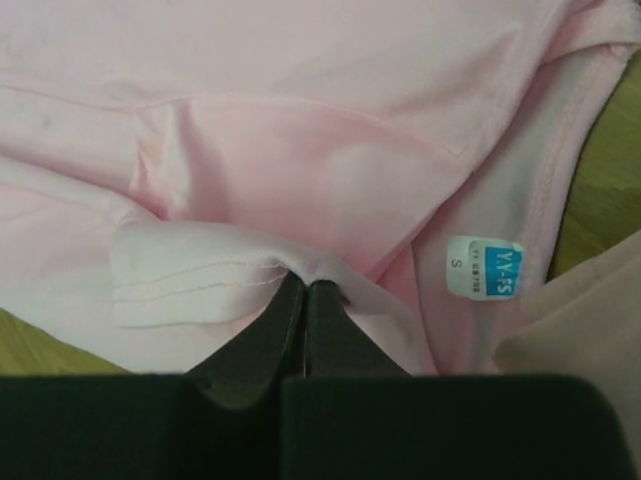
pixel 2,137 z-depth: 0.343m
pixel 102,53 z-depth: 0.301m
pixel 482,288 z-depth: 0.220m
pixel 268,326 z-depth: 0.103m
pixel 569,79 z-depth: 0.200m
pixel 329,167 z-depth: 0.241m
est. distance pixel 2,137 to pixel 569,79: 0.330m
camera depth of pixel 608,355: 0.137m
